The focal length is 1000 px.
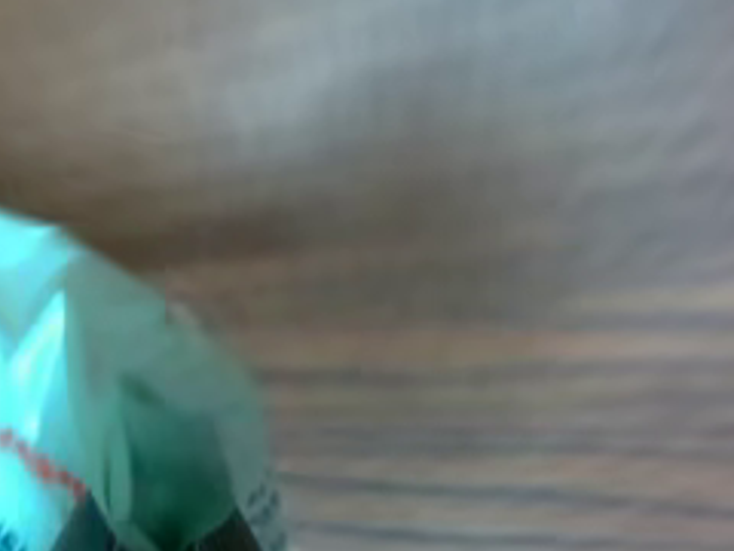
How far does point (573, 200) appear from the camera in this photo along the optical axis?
19.4 centimetres

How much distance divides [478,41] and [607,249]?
0.045m

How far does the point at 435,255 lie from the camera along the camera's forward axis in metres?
0.197

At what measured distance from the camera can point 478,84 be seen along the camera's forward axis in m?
0.192

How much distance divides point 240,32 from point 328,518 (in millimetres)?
98

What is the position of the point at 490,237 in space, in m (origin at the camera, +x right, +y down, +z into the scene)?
(0.022, -0.008, 0.196)

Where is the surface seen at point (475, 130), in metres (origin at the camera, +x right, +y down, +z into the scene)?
(0.020, -0.028, 0.193)

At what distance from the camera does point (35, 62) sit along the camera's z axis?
19.6cm

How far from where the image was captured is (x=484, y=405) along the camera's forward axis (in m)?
0.200

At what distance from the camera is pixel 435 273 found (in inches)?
7.77

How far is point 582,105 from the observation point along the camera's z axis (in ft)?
0.627

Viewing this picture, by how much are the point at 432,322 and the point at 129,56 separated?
0.262ft

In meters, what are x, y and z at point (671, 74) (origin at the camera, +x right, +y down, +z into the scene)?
(0.053, -0.036, 0.190)

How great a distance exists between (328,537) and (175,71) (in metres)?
0.098

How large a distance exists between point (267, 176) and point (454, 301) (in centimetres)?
4.3

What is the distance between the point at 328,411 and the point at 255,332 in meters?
0.021

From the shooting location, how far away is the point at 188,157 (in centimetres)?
19.7

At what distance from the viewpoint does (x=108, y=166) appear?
0.651 feet
